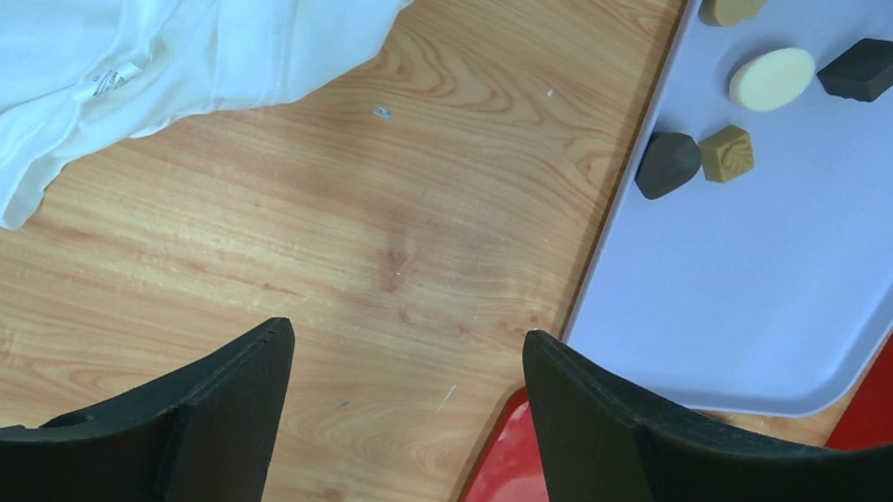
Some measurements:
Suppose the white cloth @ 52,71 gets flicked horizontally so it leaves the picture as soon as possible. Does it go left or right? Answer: Left.
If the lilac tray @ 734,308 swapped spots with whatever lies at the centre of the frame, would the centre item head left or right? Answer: Right.
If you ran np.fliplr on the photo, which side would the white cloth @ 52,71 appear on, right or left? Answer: Right.
